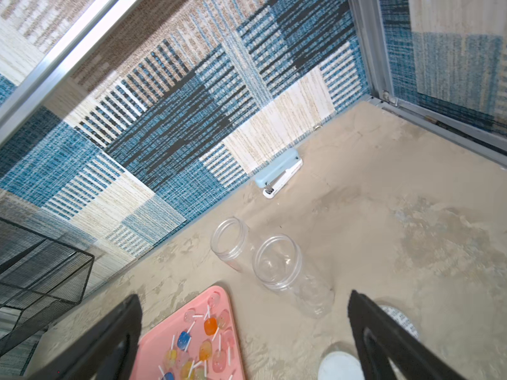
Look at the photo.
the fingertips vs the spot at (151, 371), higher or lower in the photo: Higher
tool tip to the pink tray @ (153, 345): 0.414 m
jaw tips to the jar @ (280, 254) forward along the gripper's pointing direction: 0.118 m
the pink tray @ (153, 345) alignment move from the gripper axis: Left by 0.175 m and down by 0.335 m
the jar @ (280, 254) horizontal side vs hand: Right
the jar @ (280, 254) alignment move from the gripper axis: Right by 0.036 m and down by 0.078 m
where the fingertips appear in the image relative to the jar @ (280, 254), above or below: Below
